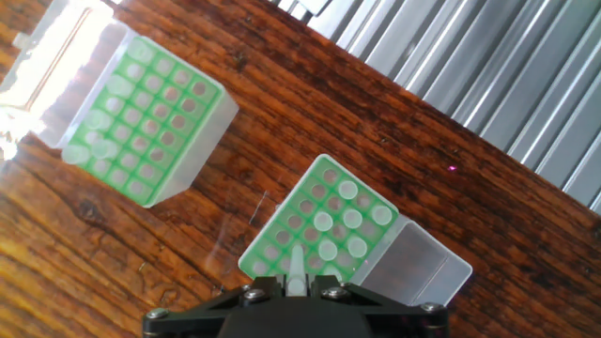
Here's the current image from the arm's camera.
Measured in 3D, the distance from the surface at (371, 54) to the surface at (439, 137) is twelve centimetres.
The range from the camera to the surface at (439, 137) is fifty centimetres.
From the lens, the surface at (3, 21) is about forty-nine centimetres away.
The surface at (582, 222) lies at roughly fifty centimetres from the camera.
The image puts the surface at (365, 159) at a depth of fifty centimetres.
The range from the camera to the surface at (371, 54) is fifty centimetres.
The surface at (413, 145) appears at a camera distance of fifty centimetres.
